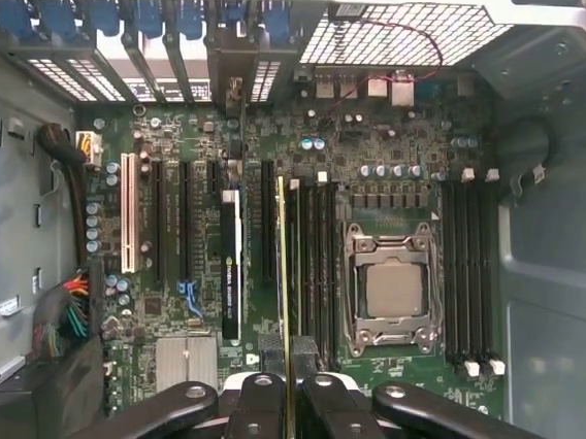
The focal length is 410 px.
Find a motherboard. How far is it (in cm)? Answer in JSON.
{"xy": [383, 217], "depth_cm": 32.0}
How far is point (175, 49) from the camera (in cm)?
20.8
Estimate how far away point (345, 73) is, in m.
0.30
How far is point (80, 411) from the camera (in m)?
0.24
